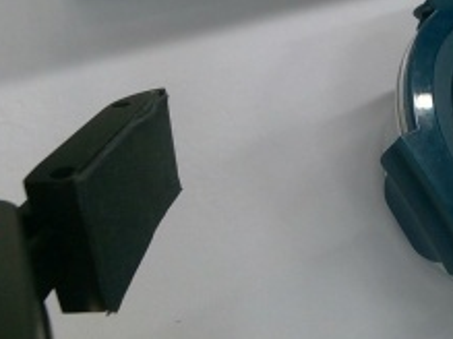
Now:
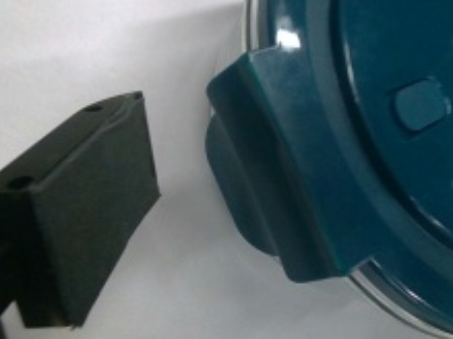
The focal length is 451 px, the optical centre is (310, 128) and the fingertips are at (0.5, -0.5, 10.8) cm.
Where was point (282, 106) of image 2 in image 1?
[426, 164]
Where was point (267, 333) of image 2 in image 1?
out of view
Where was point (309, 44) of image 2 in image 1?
[442, 121]
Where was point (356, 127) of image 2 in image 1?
out of view
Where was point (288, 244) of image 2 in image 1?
[445, 252]
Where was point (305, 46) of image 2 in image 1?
[439, 124]
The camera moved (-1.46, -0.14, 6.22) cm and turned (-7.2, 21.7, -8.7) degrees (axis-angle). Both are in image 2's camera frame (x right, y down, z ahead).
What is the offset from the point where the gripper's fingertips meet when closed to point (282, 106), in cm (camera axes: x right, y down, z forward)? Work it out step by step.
Match in image 1: (426, 164)
Lens distortion: small
With the camera's turn undone = (426, 164) rotated by (7.2, -21.7, 8.7) degrees = (250, 110)
Disparity in x = 250 - 282 = -32 px
Pixels from centre = 250 - 310 = -60 px
Depth = (focal length * move right - pixels from centre * move ahead) / disparity = (451 * (-1.46) - (-60) * 6.22) / (-32) = (-658.46 - (-373.2)) / (-32) = -285.26 / (-32) = 8.9 cm
Right of the camera = (x - centre x) * depth / focal length = (282 - 310) * 8.9 / 451 = -0.6 cm
Down from the camera = (y - centre y) * depth / focal length = (106 - 128) * 8.9 / 451 = -0.4 cm
From the fingertips = (right, down, depth) - fingertips = (-0.6, -0.4, 8.9) - (0.5, -0.5, 10.8) = (-1.1, 0.1, -1.9) cm
Is that point where the fingertips would close? yes
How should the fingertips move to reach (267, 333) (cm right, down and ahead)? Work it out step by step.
Match in image 1: out of view, so can't triangulate
Depth by eye ≈ 14.8 cm
Right of the camera = (x - centre x) * depth / focal length = (267 - 310) * 14.8 / 451 = -1.4 cm
Down from the camera = (y - centre y) * depth / focal length = (333 - 128) * 14.8 / 451 = 6.7 cm
From the fingertips = (right, down, depth) - fingertips = (-1.4, 6.7, 14.8) - (0.5, -0.5, 10.8) = (-1.9, 7.2, 4.0) cm
Is that point where the fingertips would close? no
